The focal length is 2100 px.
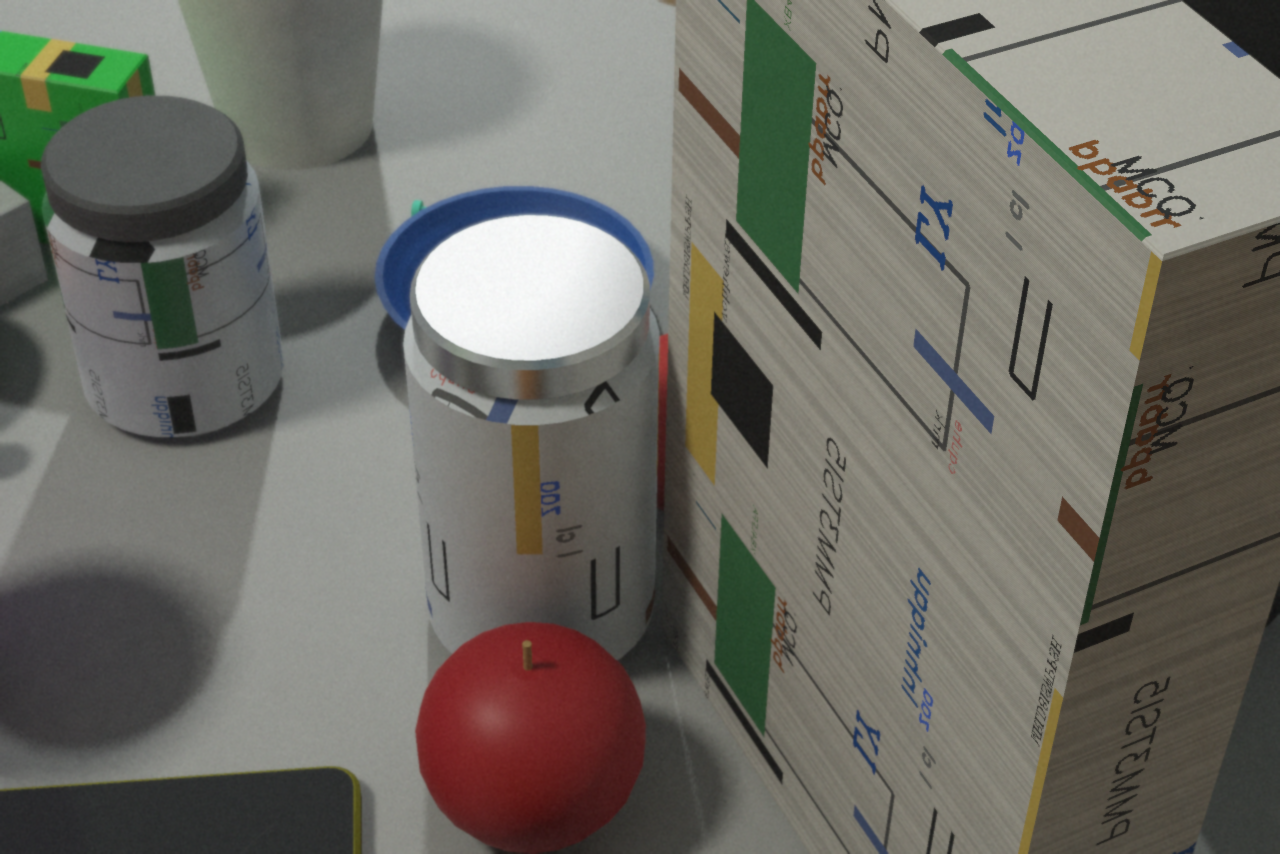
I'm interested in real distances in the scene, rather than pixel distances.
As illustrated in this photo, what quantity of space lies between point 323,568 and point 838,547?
0.235 metres

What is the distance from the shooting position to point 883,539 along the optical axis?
51.4cm

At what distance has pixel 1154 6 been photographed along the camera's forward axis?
1.417 ft

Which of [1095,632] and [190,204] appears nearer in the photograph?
[1095,632]

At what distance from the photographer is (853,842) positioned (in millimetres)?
593

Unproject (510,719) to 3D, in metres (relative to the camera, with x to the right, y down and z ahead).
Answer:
(-0.036, 0.082, 0.591)

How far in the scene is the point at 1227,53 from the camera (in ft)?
1.376

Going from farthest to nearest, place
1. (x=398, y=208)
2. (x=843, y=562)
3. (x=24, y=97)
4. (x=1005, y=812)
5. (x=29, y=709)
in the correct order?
(x=398, y=208) → (x=24, y=97) → (x=29, y=709) → (x=843, y=562) → (x=1005, y=812)

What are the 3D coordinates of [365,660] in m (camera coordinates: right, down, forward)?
(-0.089, 0.076, 0.684)

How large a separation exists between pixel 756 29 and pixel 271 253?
387 mm

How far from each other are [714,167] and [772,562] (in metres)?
0.115

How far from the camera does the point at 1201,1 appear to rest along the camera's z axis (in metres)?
0.544

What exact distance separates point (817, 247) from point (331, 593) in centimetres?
27.1

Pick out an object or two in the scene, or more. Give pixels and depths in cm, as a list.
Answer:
- jar [535, 431]: 59.4 cm

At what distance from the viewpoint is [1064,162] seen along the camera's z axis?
39.2 centimetres

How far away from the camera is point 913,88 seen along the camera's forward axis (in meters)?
0.434

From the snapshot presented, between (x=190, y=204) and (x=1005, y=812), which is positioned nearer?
(x=1005, y=812)

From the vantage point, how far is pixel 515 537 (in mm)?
624
